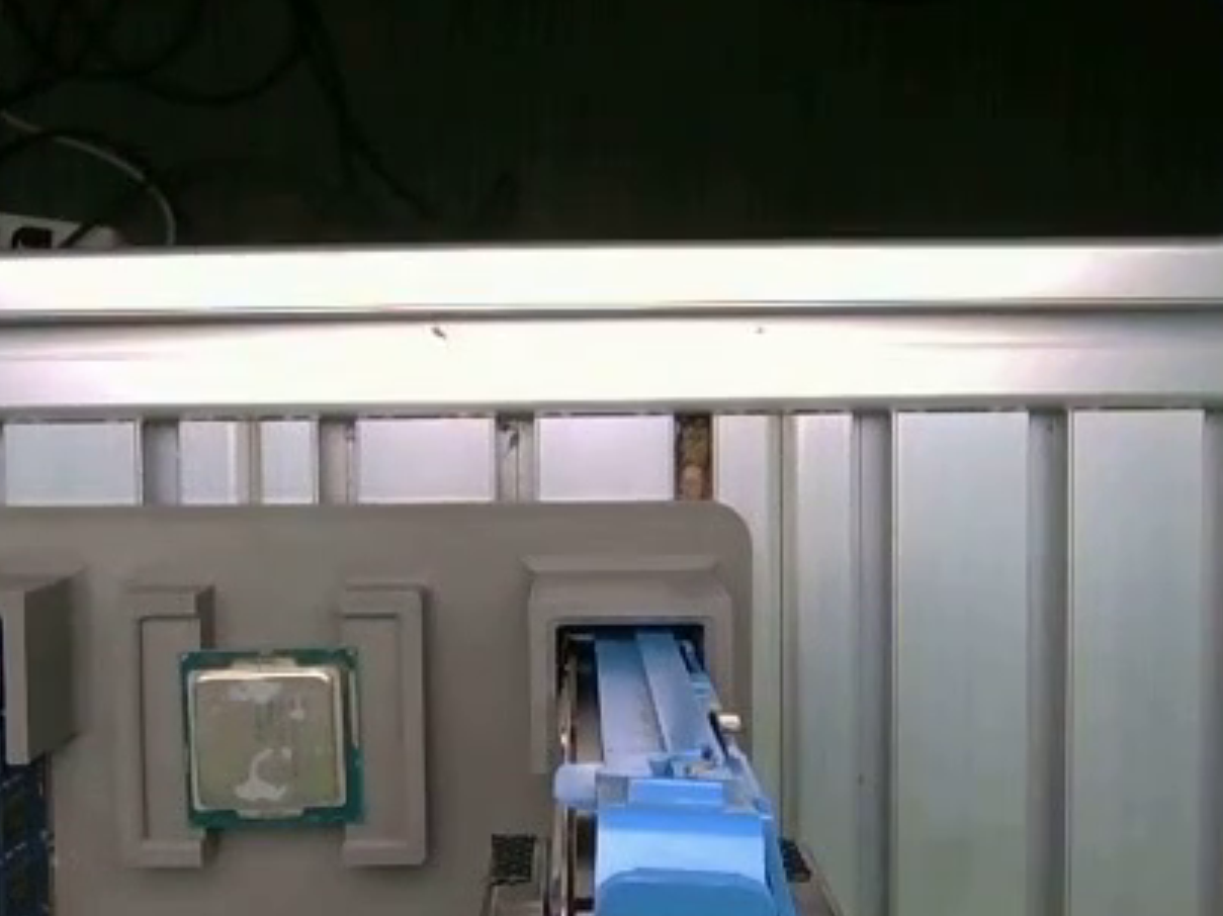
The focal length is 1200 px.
Determine the physical width of the processor chip.
Answer: 3.5 centimeters.
